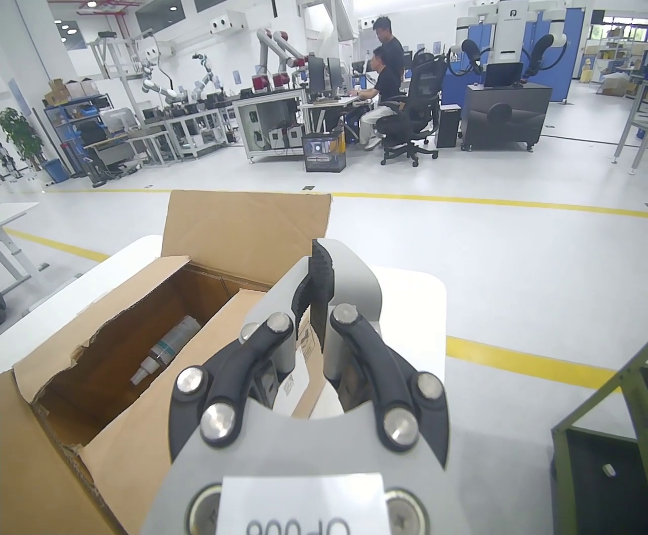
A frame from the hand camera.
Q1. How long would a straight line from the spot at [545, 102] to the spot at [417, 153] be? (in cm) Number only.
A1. 140

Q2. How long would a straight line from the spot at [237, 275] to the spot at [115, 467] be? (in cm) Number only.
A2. 22

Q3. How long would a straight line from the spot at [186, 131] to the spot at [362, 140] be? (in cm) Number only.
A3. 339

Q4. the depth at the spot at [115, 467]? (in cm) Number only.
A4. 18

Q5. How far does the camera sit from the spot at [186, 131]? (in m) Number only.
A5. 4.58

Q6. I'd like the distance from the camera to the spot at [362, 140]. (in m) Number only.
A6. 3.46

